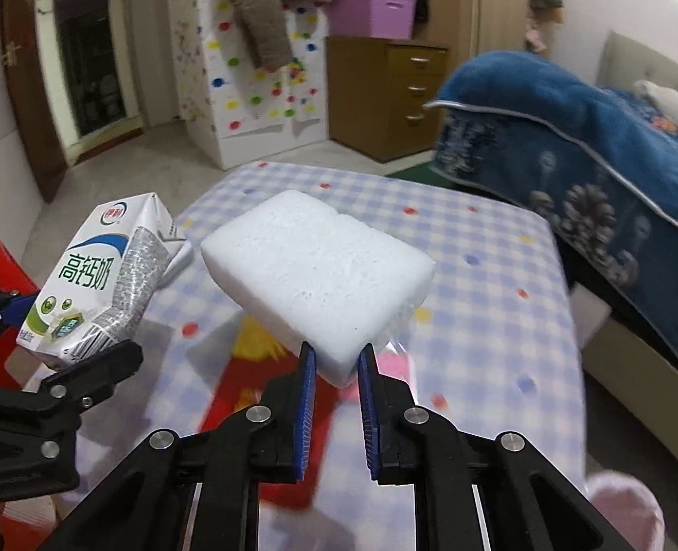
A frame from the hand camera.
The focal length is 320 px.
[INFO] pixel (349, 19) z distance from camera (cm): 109.8
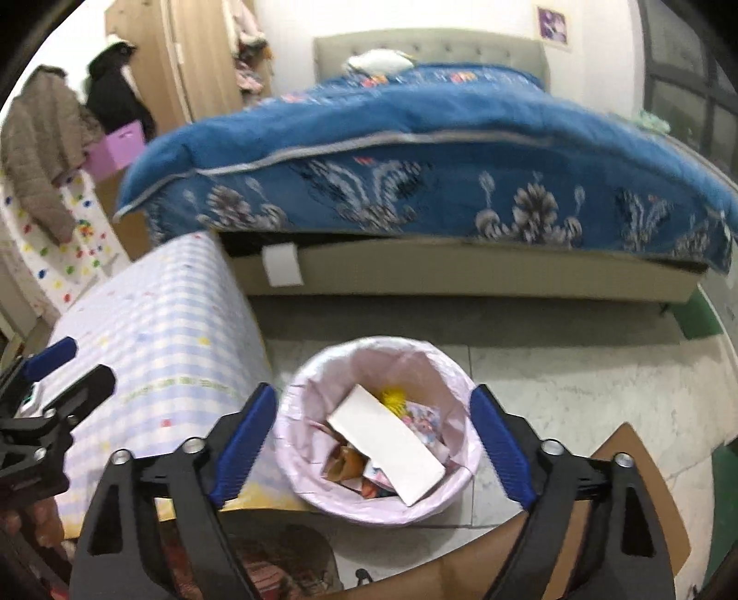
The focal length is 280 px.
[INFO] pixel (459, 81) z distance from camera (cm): 124.7
